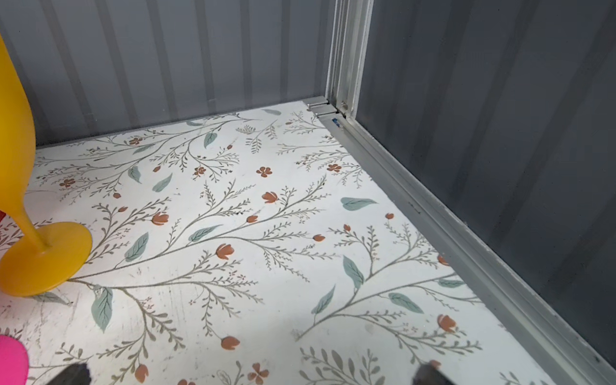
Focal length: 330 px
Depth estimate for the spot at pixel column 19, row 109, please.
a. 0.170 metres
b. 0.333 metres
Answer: a
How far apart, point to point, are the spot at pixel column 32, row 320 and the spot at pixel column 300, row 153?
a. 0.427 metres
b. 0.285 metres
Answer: b
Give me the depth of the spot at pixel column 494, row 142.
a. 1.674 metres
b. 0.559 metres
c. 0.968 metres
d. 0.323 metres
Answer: d
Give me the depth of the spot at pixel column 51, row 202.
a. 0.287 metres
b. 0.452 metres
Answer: a
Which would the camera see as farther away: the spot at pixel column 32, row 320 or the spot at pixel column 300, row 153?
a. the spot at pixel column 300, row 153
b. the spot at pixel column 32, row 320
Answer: a
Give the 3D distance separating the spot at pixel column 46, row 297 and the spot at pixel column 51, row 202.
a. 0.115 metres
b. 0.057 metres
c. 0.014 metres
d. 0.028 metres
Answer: a
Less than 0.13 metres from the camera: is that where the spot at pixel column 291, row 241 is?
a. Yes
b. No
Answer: b
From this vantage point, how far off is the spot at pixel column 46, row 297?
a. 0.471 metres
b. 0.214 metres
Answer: b
